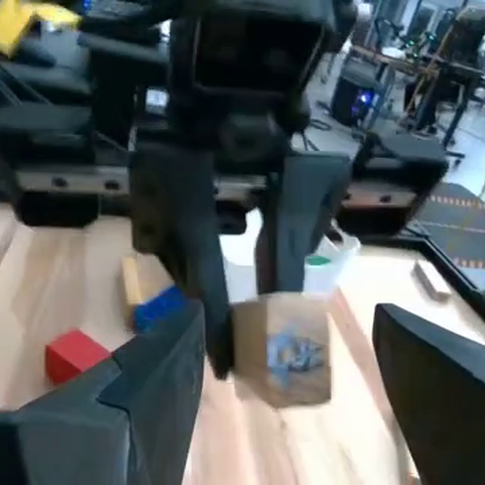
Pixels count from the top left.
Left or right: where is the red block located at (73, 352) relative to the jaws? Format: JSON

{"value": "left"}

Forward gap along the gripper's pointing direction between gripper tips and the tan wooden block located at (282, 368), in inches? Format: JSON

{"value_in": 0.5}

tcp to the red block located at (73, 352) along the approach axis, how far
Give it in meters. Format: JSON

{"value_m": 0.181}

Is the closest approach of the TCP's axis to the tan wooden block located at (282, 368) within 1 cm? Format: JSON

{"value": false}

